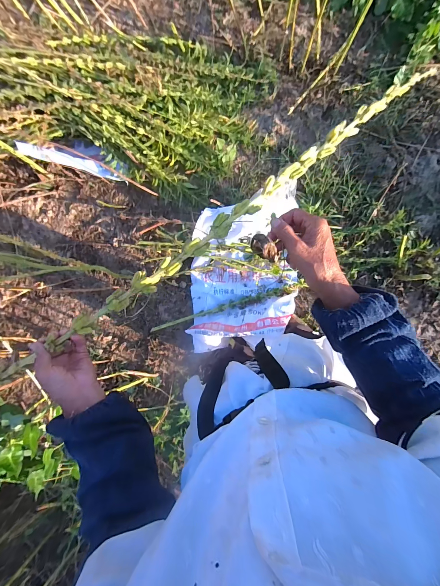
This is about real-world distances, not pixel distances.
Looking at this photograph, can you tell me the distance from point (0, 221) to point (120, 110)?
0.894m

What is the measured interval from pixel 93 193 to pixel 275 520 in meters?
1.501

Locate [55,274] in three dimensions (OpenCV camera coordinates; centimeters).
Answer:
(-86.6, -9.7, 134.2)

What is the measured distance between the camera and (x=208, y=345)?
3.939ft

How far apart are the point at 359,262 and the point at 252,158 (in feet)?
2.320

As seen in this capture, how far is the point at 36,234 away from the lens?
1.355 metres

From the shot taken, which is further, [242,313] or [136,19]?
[136,19]

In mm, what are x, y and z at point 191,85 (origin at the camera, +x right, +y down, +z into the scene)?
(-129, -934, 1145)

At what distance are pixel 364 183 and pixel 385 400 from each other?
1143 mm

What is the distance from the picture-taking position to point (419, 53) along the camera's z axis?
1134 mm

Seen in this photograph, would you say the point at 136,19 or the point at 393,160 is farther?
the point at 136,19

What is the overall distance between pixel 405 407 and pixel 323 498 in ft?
0.563

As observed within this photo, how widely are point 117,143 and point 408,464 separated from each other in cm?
138.5

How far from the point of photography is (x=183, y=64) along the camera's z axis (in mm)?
1159

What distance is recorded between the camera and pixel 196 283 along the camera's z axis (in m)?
1.238

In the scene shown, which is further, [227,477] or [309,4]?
[309,4]

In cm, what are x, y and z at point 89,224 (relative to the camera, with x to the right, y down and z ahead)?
(-68.5, -36.2, 133.2)

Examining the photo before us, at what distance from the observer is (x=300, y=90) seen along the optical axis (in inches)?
48.06

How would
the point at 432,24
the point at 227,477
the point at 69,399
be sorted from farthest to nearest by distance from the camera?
the point at 432,24 > the point at 69,399 > the point at 227,477

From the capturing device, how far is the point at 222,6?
48.80 inches

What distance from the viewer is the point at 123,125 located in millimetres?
1125

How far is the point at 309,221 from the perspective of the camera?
0.343 metres

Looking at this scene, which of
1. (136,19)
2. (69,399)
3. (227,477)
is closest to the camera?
(227,477)
